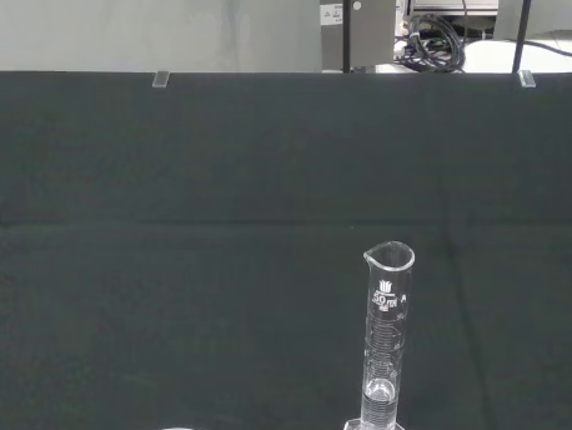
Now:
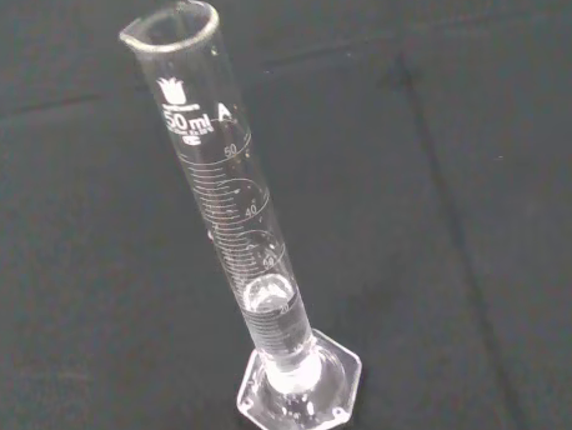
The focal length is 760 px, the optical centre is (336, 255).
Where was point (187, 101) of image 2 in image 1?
[390, 292]
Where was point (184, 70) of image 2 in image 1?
[393, 278]
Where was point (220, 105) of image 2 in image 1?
[403, 295]
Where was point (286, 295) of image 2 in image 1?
[390, 393]
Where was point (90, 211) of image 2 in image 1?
[230, 304]
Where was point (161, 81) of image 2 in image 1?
[381, 281]
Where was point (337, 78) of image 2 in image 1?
[402, 240]
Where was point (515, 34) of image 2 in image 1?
[525, 235]
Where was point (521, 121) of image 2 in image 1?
[524, 299]
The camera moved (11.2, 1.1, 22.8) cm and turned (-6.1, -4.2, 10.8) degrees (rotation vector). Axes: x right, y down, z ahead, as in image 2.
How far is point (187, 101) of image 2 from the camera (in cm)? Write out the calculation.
Match in image 1: (390, 292)
Lens distortion: small
With the camera's turn undone = (390, 292) rotated by (6.1, 4.2, -10.8) degrees = (445, 195)
Disparity in x = 445 - 187 = 258 px
Pixels from centre = 445 - 336 = 109 px
Depth = (focal length · move right - pixels from centre · move ahead) / disparity = (760 · 11.2 - 109 · 22.8) / 258 = (8512 - 2485.2) / 258 = 6026.8 / 258 = 23.4 cm
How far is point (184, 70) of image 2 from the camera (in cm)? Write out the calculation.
Match in image 1: (393, 278)
Lens distortion: small
With the camera's turn undone = (393, 278) rotated by (6.1, 4.2, -10.8) degrees = (445, 181)
Disparity in x = 445 - 184 = 261 px
Pixels from centre = 445 - 336 = 109 px
Depth = (focal length · move right - pixels from centre · move ahead) / disparity = (760 · 11.2 - 109 · 22.8) / 261 = (8512 - 2485.2) / 261 = 6026.8 / 261 = 23.1 cm
